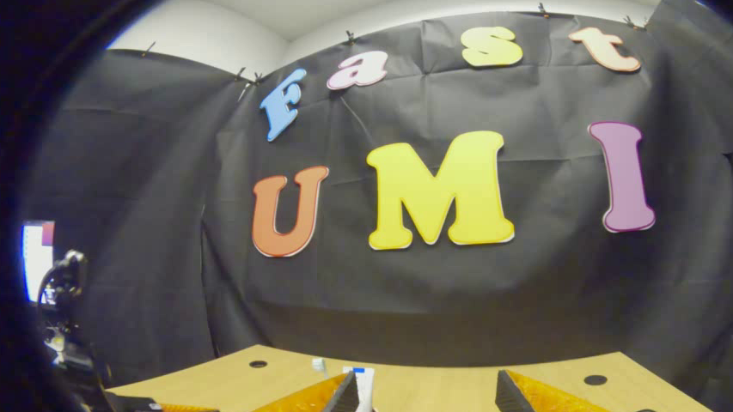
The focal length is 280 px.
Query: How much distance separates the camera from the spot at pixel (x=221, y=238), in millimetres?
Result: Around 1016 millimetres.
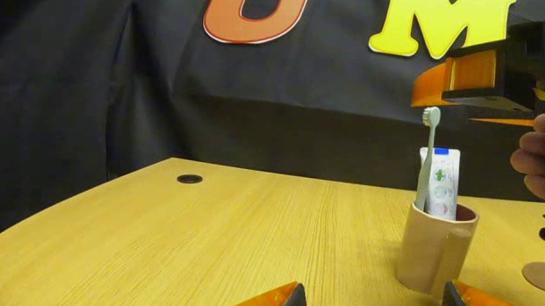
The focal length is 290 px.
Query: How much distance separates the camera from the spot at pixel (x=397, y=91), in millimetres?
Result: Around 550 millimetres.
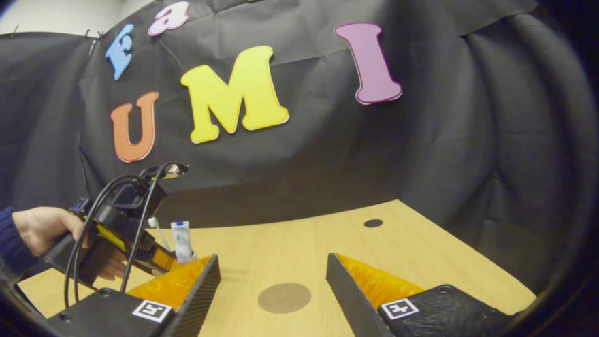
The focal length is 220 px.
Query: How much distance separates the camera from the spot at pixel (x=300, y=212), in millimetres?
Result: Around 708 millimetres.
